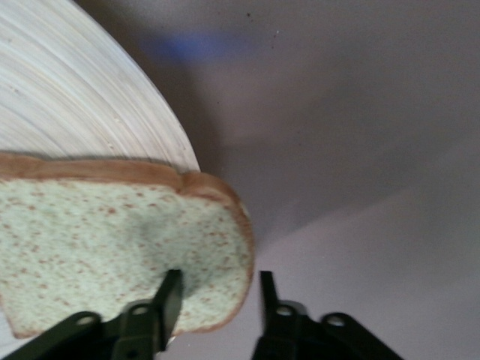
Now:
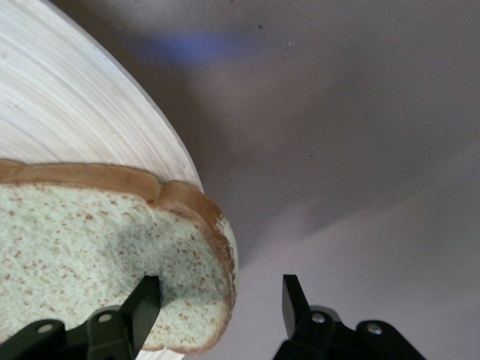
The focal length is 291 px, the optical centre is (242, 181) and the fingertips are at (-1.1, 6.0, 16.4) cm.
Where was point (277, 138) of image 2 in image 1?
[272, 132]
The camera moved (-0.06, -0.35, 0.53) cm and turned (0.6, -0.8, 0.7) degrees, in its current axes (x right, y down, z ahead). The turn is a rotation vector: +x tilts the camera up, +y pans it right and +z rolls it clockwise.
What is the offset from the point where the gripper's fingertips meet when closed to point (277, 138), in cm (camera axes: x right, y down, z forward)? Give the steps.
In image 1: (272, 132)
Lens distortion: small
Without the rotation = (272, 132) rotated by (-0.6, 0.8, -0.7) degrees = (275, 135)
Disparity in y = 135 − 138 = -3 px, too small to triangulate
Depth by eye ≈ 16.3 cm
Right of the camera = (x − centre x) × depth ÷ focal length = (277 − 242) × 16.3 ÷ 291 = 2.0 cm
Down from the camera = (y − centre y) × depth ÷ focal length = (138 − 181) × 16.3 ÷ 291 = -2.4 cm
From the fingertips = (right, down, depth) − fingertips = (2.0, -2.4, 16.3) − (-1.1, 6.0, 16.4) = (3.1, -8.4, -0.1) cm
Between the fingers? no
